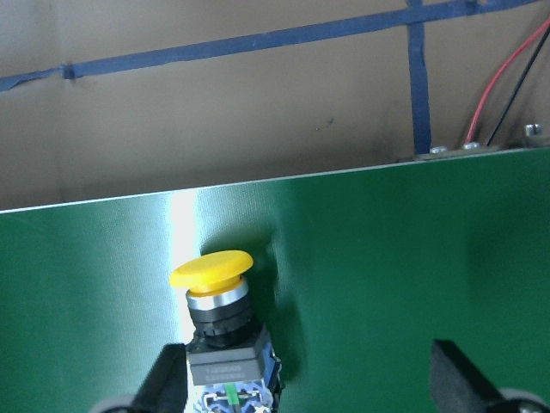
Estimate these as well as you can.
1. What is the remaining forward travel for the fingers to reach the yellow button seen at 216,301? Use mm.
20
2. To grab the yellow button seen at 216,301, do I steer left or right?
left
